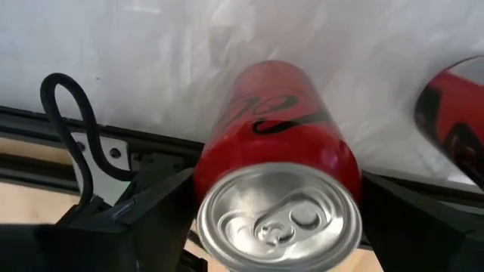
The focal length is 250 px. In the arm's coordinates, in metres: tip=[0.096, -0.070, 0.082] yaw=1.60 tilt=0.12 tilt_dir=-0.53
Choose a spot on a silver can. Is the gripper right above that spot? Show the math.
Silver can: pixel (280, 219)
Going straight down, the gripper lands at: (266, 180)
Offset right in the picture ≈ 0.003 m
Offset up in the picture ≈ 0.010 m, ignoring height (the point only appears below the landing spot because of the viewpoint)
Picture right, in the arm's axes = (cos(yaw), sin(yaw)) = (cos(1.60), sin(1.60)) = (-0.029, 1.000)
Picture up, in the arm's axes = (-sin(yaw), cos(yaw)) = (-1.000, -0.029)
Move = offset right × picture right + offset up × picture up = 0.003 × (-0.029, 1.000) + 0.010 × (-1.000, -0.029) = (-0.010, 0.003) m
Goal = tip + move = (0.096, -0.070) + (-0.010, 0.003) = (0.086, -0.067) m
Distance to move = √((-0.010)² + 0.003²) = 0.010 m
Lined up (within 0.02 m)? 0.010 < 0.02, so yes
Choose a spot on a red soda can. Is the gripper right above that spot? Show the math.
Red soda can: pixel (277, 176)
Going straight down, the gripper lands at: (266, 180)
Offset right in the picture ≈ 0.002 m
Offset up in the picture ≈ 0.024 m
Picture right, in the arm's axes = (cos(yaw), sin(yaw)) = (cos(1.60), sin(1.60)) = (-0.029, 1.000)
Picture up, in the arm's axes = (-sin(yaw), cos(yaw)) = (-1.000, -0.029)
Move = offset right × picture right + offset up × picture up = 0.002 × (-0.029, 1.000) + 0.024 × (-1.000, -0.029) = (-0.024, 0.001) m
Goal = tip + move = (0.096, -0.070) + (-0.024, 0.001) = (0.072, -0.069) m
Distance to move = √((-0.024)² + 0.001²) = 0.024 m
Lined up (within 0.02 m)? 0.024 ≥ 0.02, so no
